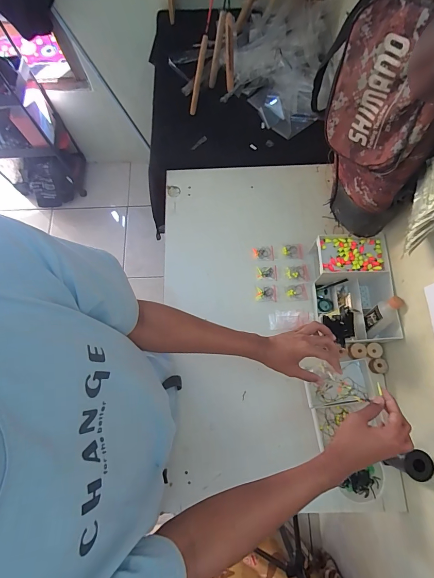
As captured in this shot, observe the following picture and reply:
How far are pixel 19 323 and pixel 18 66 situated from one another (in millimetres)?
1291

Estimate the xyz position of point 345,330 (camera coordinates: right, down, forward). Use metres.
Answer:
(0.247, 0.081, 0.592)

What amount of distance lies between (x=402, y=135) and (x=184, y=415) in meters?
0.64

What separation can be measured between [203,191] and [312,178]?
11.55 inches

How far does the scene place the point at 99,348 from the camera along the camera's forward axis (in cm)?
30.5

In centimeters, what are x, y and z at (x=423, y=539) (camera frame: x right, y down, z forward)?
(38.3, 46.3, 56.7)

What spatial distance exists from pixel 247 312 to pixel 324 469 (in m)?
0.36

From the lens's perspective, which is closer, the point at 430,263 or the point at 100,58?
the point at 430,263

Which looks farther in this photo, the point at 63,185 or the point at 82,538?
the point at 63,185

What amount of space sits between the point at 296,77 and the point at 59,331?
928 mm

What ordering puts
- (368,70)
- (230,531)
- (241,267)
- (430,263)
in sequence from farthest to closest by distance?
(241,267) → (430,263) → (368,70) → (230,531)

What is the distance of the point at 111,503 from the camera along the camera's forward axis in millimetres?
291

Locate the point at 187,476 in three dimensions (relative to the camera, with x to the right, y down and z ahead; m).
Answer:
(-0.060, 0.386, 0.630)

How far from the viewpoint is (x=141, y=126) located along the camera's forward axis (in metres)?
1.44

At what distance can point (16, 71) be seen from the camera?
1086mm

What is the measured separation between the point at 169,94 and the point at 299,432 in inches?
36.63

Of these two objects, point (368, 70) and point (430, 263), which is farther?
point (430, 263)

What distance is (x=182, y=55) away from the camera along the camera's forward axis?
87.3 cm

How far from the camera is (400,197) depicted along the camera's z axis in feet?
1.76

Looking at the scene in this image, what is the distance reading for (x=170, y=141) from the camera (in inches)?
32.79

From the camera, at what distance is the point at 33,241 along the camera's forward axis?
25.9 cm

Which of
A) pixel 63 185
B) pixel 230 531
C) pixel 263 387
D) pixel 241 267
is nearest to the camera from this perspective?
pixel 230 531

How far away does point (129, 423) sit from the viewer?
346mm
